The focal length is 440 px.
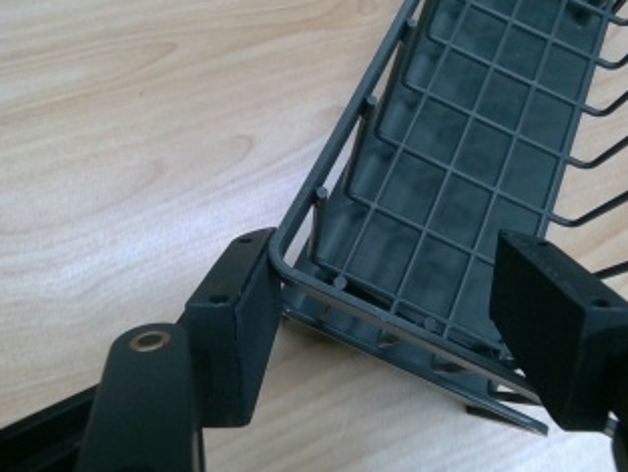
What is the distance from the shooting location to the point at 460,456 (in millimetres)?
174

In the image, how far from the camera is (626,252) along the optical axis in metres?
0.206

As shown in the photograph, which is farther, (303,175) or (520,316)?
(303,175)

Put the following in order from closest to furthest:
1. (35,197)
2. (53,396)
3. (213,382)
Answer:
1. (213,382)
2. (53,396)
3. (35,197)

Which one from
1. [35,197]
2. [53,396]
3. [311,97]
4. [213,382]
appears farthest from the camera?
[311,97]

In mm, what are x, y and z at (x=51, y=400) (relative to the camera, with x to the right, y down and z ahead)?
(-100, 63, 172)

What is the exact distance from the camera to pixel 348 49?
0.754 feet

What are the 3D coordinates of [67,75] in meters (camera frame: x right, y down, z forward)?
(-0.117, -0.077, 0.215)

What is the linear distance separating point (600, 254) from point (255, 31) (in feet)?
0.686

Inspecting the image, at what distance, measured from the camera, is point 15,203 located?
0.195m

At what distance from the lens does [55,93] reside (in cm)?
21.2

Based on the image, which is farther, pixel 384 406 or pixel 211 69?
pixel 211 69

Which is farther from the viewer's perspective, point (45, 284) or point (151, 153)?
point (151, 153)

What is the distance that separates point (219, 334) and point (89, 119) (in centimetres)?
17.6

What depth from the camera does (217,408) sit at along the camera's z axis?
7.6 centimetres

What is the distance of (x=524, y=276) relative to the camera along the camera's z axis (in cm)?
8.3

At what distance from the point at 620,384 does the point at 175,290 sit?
0.531 feet

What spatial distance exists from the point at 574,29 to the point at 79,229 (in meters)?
0.261

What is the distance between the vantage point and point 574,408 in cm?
6.9

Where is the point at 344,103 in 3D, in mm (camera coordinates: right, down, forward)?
(16, -67, 220)

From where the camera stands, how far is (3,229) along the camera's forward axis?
19.1 centimetres

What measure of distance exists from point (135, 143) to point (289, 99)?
76 millimetres

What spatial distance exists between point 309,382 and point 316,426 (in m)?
0.017
